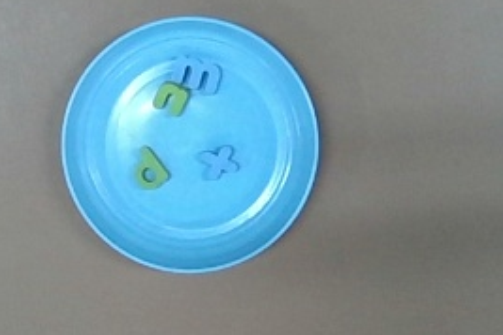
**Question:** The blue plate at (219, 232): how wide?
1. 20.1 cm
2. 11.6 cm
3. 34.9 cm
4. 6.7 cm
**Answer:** 1

